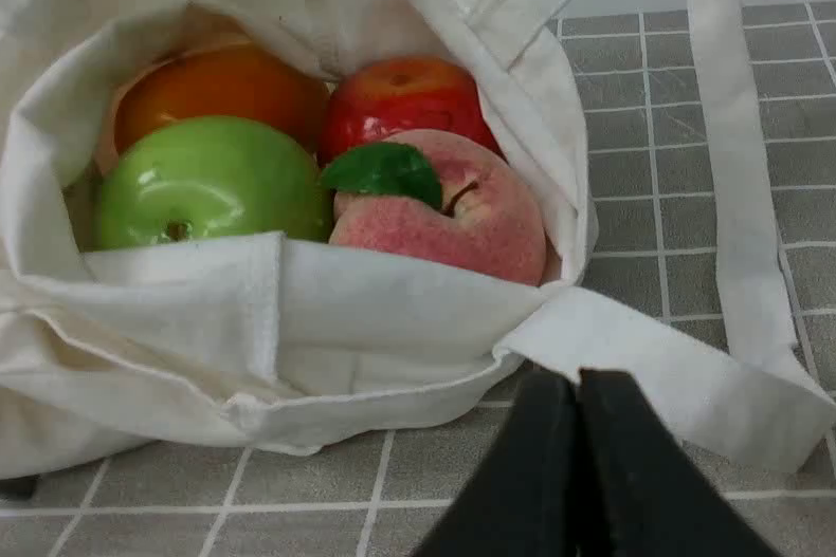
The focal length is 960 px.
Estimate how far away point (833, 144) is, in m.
0.414
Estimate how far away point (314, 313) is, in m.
0.249
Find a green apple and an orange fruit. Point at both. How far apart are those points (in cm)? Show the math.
Green apple: pixel (207, 185), depth ≈ 28.0 cm
Orange fruit: pixel (219, 87), depth ≈ 32.8 cm
Gap across the image ≈ 3.6 cm
Depth gap = 32.8 - 28.0 = 4.8 cm
Total distance = √(gap across the image² + depth gap²) = √(3.6² + 4.8²) = 6.0 cm
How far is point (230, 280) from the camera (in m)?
0.242
